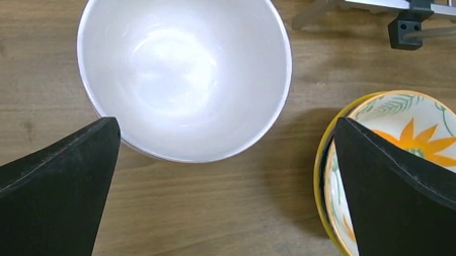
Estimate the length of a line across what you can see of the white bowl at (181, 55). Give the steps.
Actual span: about 11.5 cm
Edge pixels: (77, 57), (291, 57)
Span in the image = 291 - 77 = 214 px
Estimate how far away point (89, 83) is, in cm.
18.9
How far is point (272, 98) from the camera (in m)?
0.229
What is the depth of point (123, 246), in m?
0.268
